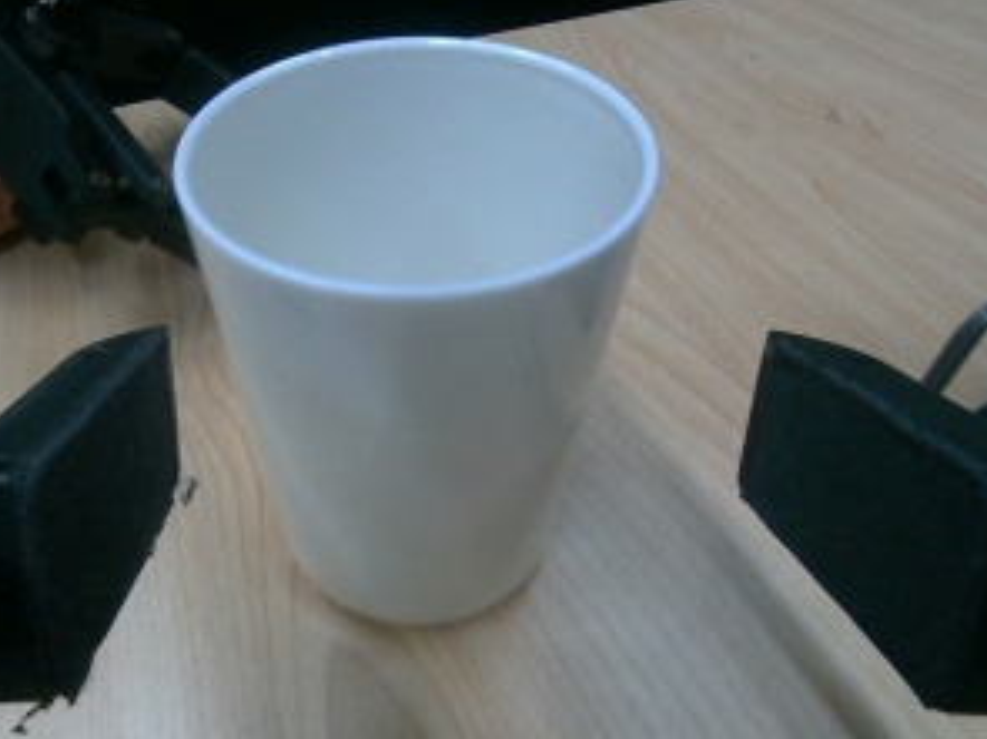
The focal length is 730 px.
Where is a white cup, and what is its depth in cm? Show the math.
Position in the image: (416, 175)
Edge pixels: (296, 558), (456, 40)
Apparent span = sqrt((456 - 296)**2 + (558 - 40)**2) = 542 px
Physical span ~ 11.0 cm
Distance from the camera = focal length * physical span / apparent span = 730 * 11.0 / 542 = 14.8 cm
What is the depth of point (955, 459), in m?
0.07
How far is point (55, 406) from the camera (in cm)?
7.2
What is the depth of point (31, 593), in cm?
6.3
